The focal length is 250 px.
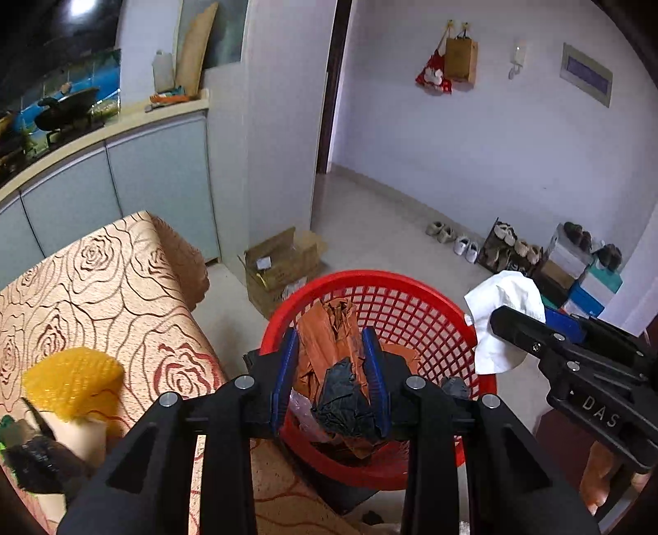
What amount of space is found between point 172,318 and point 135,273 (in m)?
0.084

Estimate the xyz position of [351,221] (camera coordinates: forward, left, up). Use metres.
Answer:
(1.627, -0.149, 0.342)

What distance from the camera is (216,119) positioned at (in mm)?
676

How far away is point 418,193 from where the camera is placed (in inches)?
71.07

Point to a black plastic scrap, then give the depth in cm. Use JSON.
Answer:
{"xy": [346, 399], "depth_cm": 8.9}

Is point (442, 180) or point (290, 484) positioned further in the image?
point (442, 180)

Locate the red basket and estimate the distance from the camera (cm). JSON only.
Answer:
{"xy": [411, 288], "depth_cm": 25.7}

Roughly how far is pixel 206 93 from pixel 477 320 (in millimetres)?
977

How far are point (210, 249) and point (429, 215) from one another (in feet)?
5.037

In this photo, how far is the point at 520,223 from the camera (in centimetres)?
131.7

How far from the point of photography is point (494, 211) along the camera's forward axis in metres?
1.431

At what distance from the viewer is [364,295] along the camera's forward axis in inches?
10.59

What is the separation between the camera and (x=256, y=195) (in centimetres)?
79.3

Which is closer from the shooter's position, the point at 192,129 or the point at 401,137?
the point at 192,129

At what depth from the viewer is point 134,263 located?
21.5 centimetres

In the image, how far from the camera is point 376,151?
73.47 inches

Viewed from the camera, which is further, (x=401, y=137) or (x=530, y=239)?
(x=401, y=137)

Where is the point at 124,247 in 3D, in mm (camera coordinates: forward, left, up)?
(231, 245, 31)

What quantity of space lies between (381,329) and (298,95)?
0.742 meters
